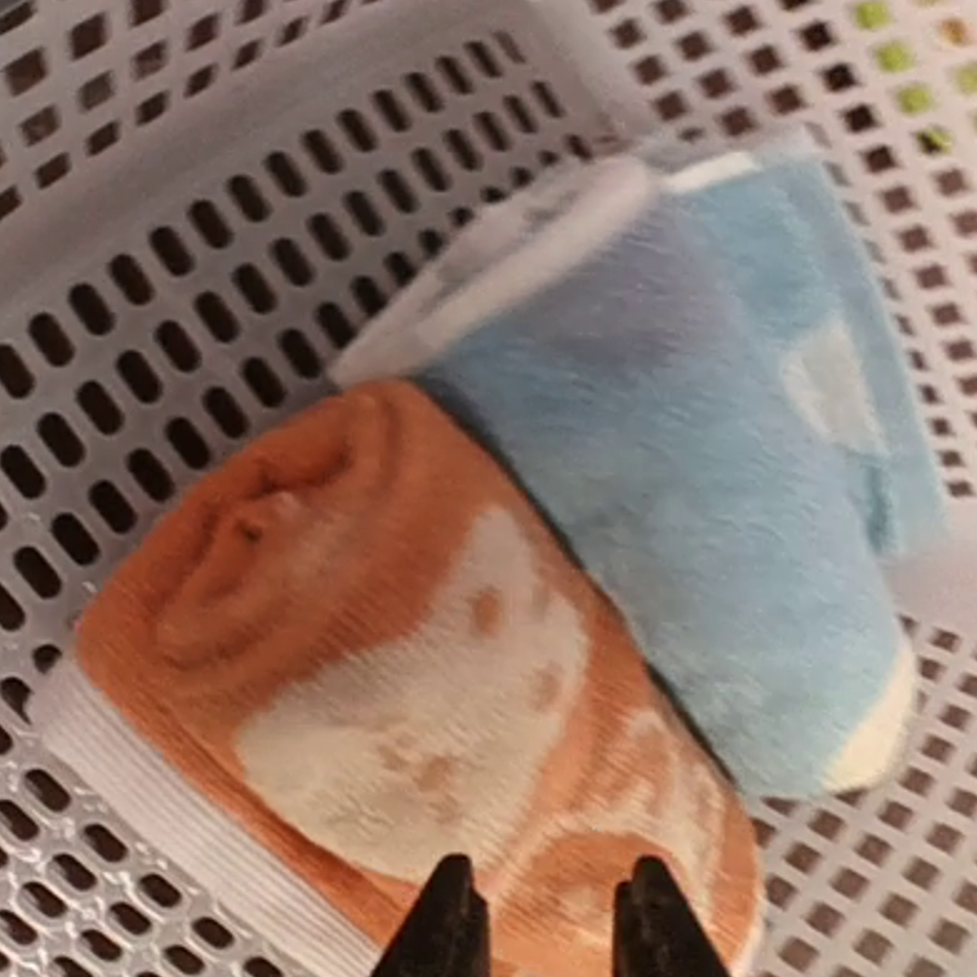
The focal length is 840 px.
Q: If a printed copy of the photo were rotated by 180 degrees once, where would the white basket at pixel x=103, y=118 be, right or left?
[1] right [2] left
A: 1
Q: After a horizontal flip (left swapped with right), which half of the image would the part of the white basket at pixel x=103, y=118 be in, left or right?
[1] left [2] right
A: 2
